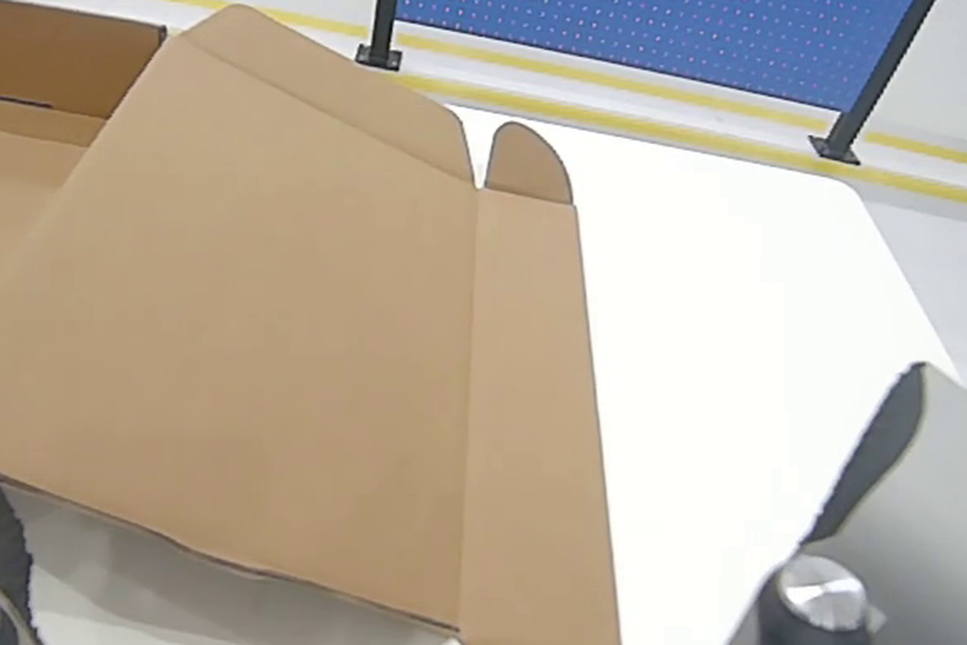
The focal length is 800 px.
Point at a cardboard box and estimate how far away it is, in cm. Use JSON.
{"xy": [268, 336], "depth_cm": 33.5}
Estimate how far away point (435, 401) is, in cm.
35.3
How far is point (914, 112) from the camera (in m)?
2.411
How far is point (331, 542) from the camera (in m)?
0.275
